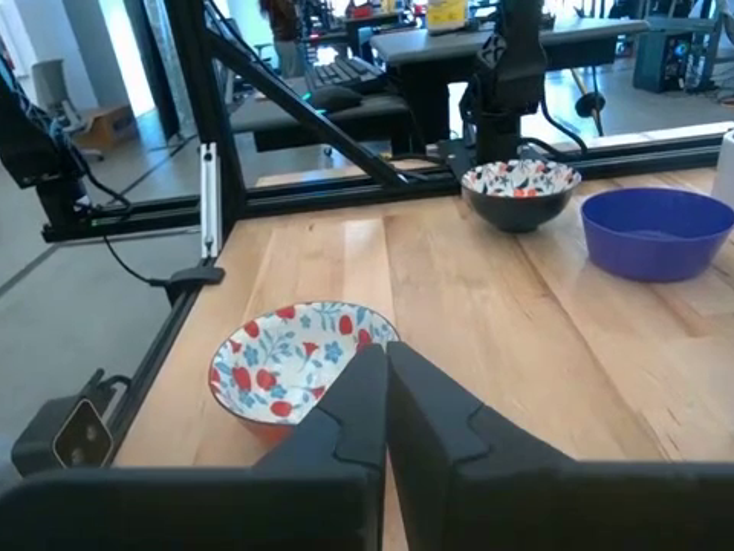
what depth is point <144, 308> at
Roughly 2141 millimetres from the viewpoint.
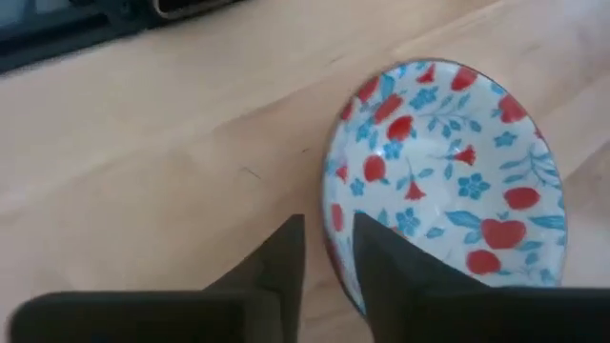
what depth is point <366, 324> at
Roughly 159 millimetres from the viewpoint.
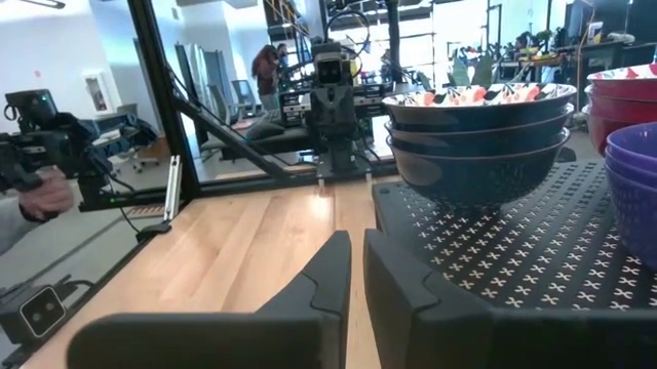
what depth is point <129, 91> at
Roughly 4746 millimetres from the viewpoint.
